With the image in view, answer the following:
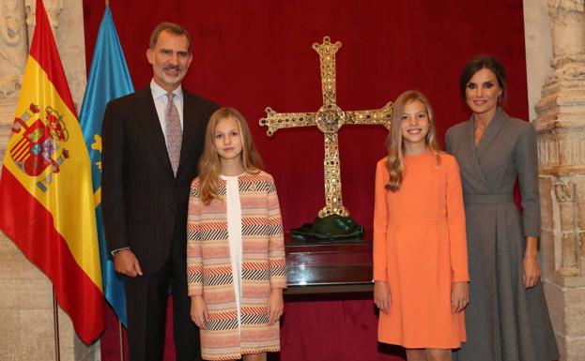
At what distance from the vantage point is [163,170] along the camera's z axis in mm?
2816

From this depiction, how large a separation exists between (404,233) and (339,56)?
1.82 meters

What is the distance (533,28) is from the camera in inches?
160

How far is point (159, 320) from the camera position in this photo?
2.88 metres

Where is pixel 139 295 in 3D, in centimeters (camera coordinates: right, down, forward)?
(-72, 54, 282)

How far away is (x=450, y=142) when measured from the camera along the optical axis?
3.01 m

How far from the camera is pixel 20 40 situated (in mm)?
3652

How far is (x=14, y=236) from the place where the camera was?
10.5 feet

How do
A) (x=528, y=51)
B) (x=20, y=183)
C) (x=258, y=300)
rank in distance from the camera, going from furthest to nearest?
(x=528, y=51)
(x=20, y=183)
(x=258, y=300)

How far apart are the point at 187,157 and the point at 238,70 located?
1.41 m

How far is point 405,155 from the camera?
2.76 metres

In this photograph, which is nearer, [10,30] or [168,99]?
[168,99]

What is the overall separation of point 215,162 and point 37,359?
1927 mm

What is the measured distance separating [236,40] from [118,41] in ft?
2.63

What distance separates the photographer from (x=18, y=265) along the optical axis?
3.58m

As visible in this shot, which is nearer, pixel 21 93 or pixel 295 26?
pixel 21 93

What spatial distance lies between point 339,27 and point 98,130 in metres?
1.74

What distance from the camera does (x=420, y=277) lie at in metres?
2.64

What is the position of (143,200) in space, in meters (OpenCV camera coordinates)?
(-0.70, 0.09, 2.82)

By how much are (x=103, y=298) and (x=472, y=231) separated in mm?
2170

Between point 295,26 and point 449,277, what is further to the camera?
point 295,26

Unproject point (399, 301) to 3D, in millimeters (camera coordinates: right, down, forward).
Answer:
(480, 543, 2688)

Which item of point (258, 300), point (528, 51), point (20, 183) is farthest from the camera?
point (528, 51)
